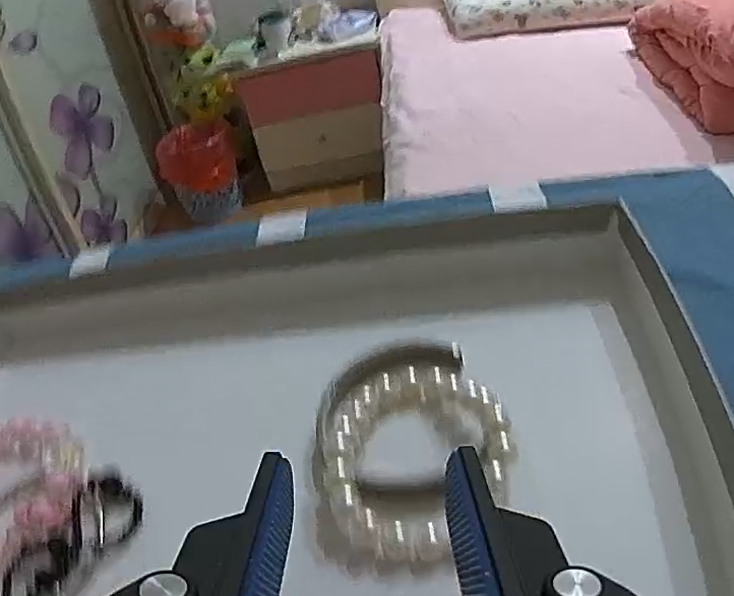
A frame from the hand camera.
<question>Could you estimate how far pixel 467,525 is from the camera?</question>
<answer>9.9 centimetres.</answer>
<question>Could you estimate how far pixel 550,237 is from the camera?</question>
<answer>25.4 centimetres.</answer>
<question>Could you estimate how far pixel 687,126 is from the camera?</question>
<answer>100.6 centimetres.</answer>
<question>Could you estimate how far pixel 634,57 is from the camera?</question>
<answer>130.4 centimetres.</answer>
